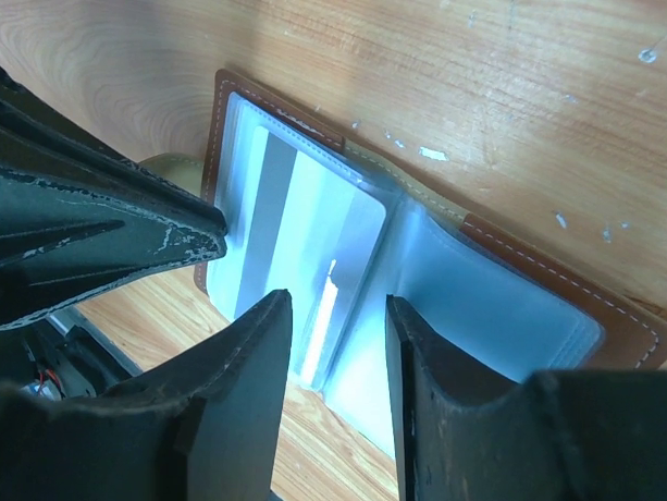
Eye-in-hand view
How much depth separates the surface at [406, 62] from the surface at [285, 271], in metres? About 0.046 m
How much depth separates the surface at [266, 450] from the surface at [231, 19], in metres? About 0.041 m
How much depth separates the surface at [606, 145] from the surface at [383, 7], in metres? About 0.020 m
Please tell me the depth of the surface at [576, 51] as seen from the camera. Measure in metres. About 0.100 m
